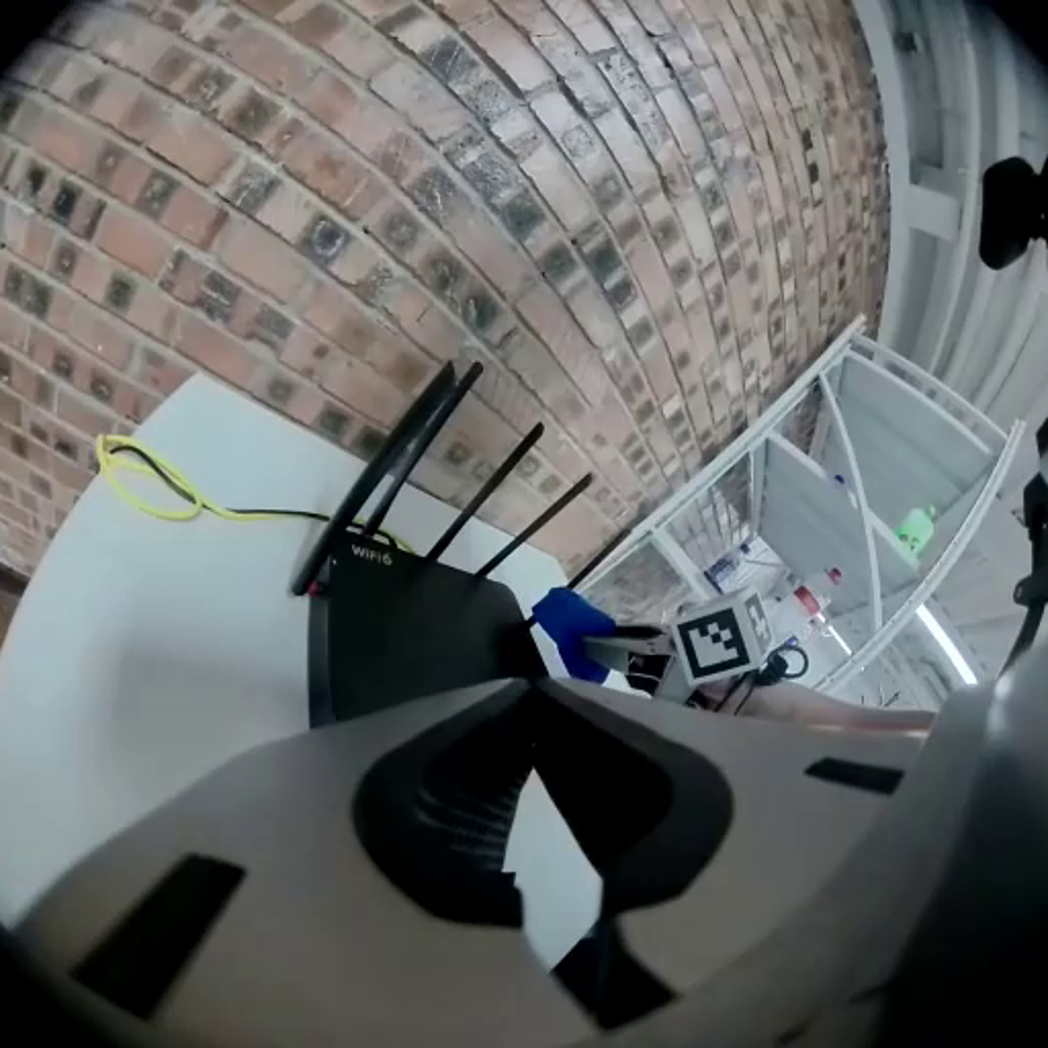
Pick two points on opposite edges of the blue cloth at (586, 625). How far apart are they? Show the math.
Physical size ≈ 6.9 cm
Edges: (561, 651), (601, 611)
Size in pixels = √((601 − 561)² + (651 − 611)²) = 57 px
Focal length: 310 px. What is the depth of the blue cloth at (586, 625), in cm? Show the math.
Depth = focal length × physical size ÷ size in pixels = 310 × 6.9 ÷ 57 = 37.5 cm
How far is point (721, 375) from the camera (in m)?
0.625
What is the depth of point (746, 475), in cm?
103.9
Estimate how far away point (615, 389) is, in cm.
54.5
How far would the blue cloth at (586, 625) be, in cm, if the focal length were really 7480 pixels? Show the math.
Depth = focal length × physical size ÷ size in pixels = 7480 × 6.9 ÷ 57 = 905.5 cm
